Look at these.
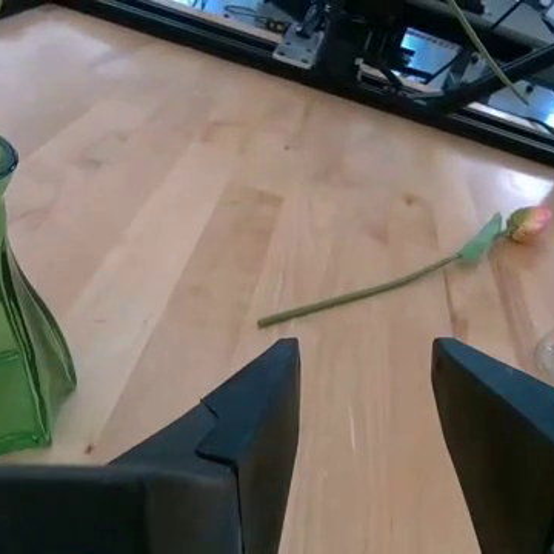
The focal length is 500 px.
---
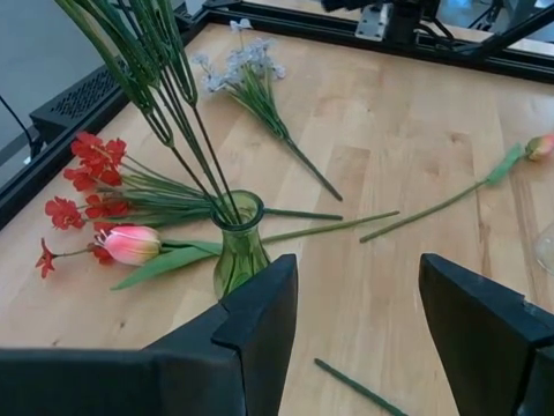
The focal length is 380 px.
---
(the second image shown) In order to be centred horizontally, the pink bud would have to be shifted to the right.
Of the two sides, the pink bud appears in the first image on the right.
